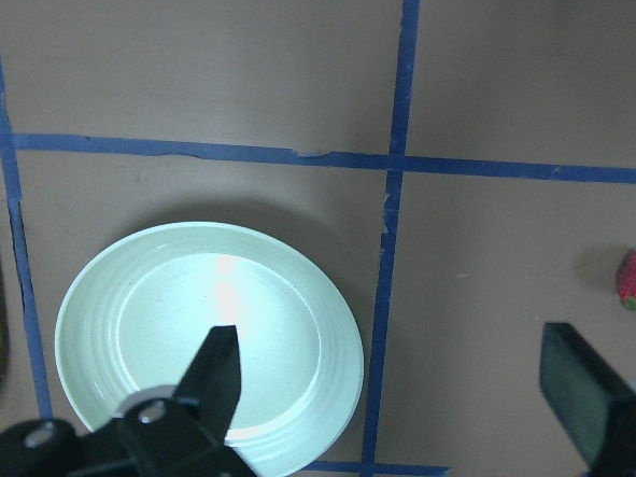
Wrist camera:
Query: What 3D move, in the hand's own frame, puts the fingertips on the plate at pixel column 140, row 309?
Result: left: 15.4 cm, down: 5.6 cm and forward: 15.9 cm
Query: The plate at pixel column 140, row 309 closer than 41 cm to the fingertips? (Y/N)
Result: Y
